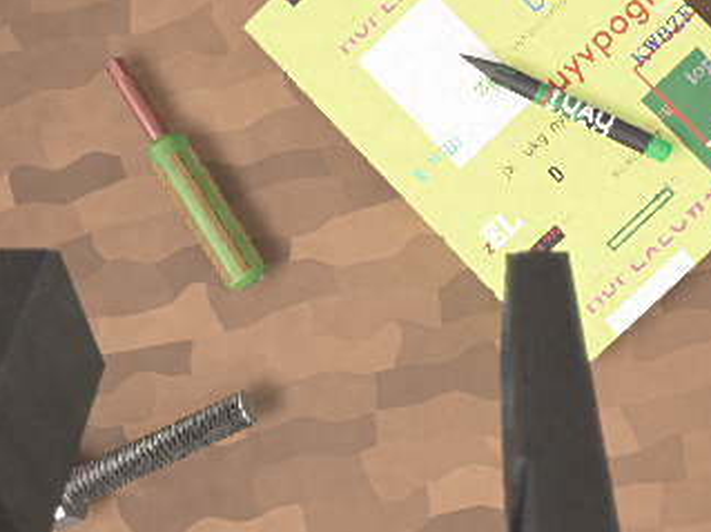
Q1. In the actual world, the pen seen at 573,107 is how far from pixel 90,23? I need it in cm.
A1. Approx. 22.1 cm

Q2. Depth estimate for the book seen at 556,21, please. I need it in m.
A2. Approx. 0.381 m

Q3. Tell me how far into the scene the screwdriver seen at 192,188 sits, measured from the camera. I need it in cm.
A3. Approx. 42.2 cm

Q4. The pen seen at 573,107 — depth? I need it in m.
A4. Approx. 0.374 m

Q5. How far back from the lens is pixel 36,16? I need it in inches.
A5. Approx. 17.7 in

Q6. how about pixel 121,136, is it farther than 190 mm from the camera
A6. Yep

